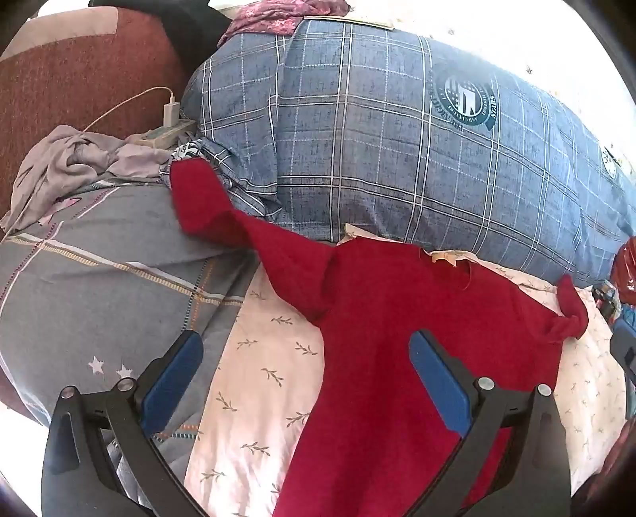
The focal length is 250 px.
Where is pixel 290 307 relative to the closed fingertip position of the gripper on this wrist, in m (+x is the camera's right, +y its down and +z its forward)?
(-0.018, 0.023, 0.166)

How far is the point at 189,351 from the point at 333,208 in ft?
1.195

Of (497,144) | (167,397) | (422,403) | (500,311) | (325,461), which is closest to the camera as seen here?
(167,397)

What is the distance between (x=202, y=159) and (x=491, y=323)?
19.85 inches

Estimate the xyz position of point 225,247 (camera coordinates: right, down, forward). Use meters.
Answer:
(-0.113, -0.018, 0.329)

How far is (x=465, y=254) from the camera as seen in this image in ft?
1.290

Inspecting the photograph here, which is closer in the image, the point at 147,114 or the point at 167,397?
the point at 167,397

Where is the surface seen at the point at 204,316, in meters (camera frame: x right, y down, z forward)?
(-0.123, 0.068, 0.272)

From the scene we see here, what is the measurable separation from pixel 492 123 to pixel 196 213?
0.541m

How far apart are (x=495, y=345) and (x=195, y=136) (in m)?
0.608

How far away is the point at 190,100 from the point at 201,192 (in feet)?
0.984

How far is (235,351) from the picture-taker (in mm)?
245

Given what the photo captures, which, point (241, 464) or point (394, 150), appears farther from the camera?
point (394, 150)

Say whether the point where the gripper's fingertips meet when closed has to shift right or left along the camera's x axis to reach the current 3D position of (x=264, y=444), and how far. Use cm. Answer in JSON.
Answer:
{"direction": "left", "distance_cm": 3.6}

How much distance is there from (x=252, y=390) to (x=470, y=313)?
11.34 inches

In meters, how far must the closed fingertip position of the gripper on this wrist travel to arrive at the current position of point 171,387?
0.078

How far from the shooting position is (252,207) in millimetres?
391

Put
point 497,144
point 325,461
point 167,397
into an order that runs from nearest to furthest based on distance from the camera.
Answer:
1. point 167,397
2. point 325,461
3. point 497,144

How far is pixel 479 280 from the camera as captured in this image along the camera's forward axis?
33.1 centimetres

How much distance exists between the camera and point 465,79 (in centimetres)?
29.5

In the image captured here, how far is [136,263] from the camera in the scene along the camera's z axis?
22.4 centimetres

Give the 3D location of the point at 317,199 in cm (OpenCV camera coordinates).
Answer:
(1.9, -10.5, 41.6)

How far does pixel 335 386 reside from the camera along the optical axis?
19.9 cm

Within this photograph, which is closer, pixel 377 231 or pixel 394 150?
pixel 394 150

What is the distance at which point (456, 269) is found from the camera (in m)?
0.360

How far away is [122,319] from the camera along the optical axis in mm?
188

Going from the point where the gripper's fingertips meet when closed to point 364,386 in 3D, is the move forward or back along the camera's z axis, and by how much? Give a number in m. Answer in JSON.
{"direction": "forward", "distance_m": 0.069}
